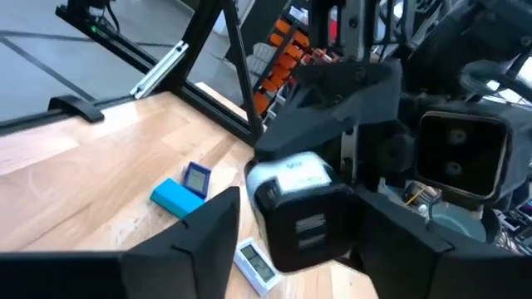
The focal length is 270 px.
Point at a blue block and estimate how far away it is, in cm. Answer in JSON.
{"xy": [172, 195], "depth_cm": 31.4}
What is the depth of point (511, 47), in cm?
16.4
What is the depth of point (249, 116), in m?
0.574
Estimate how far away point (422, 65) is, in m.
0.191
